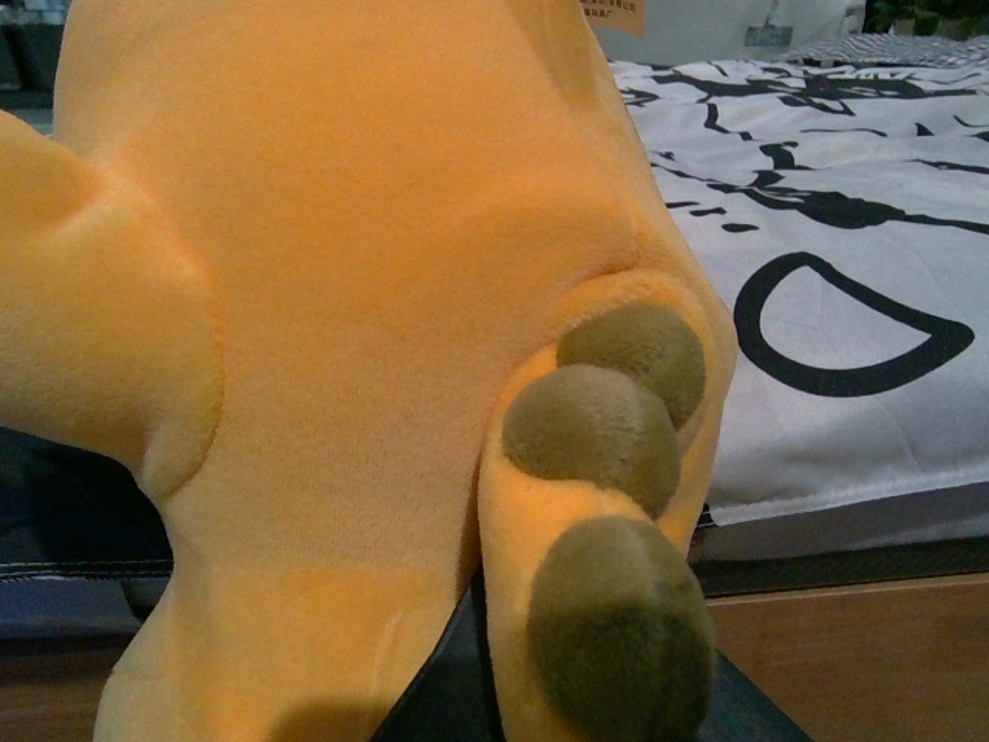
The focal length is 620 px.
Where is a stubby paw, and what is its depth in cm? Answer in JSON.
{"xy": [620, 622], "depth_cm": 5.5}
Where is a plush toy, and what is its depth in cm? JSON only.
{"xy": [351, 271], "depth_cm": 8.6}
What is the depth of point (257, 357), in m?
0.088
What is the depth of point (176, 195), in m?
0.089
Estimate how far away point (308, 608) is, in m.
0.090
